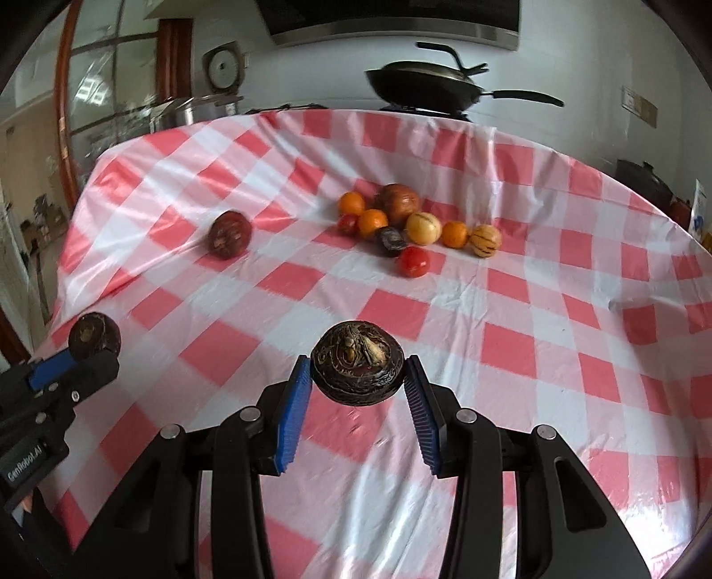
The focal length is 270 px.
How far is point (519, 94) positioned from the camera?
1.359ft

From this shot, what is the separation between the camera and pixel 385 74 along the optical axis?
48.0 centimetres

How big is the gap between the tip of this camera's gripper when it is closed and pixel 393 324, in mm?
113

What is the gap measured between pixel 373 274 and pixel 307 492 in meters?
0.224

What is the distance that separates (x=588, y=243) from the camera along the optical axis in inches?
11.49

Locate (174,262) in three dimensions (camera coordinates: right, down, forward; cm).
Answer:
(-24.4, -4.6, 30.7)

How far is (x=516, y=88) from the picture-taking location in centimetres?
59.7

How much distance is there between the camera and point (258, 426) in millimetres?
72

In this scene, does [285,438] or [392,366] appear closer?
[285,438]

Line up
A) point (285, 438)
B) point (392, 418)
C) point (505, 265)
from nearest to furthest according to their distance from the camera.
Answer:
point (285, 438) < point (392, 418) < point (505, 265)

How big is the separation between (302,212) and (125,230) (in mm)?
274

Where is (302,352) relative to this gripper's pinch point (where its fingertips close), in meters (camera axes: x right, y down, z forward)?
(-0.043, 0.007, 0.079)

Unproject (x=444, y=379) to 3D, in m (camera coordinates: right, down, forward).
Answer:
(0.066, 0.062, 0.193)

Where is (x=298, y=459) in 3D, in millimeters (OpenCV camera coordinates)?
(-35, 98, 142)

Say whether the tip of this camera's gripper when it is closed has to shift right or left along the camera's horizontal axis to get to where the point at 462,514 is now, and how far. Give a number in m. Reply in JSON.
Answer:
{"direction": "right", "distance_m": 0.021}

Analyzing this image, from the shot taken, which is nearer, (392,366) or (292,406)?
(292,406)

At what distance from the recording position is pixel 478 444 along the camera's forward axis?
62mm

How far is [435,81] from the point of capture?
0.446 m

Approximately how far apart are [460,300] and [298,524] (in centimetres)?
24.4

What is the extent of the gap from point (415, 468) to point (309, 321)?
0.149m

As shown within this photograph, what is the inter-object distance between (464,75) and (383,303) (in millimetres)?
605

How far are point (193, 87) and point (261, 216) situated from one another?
4.904ft

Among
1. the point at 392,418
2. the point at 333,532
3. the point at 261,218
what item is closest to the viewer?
the point at 333,532

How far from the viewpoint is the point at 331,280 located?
28.6cm

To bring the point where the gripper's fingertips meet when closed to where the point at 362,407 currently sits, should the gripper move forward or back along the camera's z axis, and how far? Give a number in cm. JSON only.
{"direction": "forward", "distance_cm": 4.4}

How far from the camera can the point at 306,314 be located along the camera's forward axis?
244 mm

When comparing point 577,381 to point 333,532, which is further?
point 577,381
